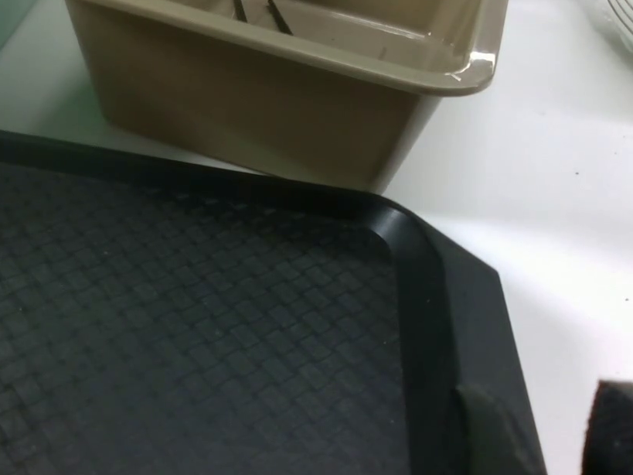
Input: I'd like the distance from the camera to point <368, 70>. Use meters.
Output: 0.297
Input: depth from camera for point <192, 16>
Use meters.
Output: 0.308
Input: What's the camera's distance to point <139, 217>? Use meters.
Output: 0.331
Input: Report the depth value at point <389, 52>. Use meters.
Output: 0.526
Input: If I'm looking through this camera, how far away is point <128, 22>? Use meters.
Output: 0.327
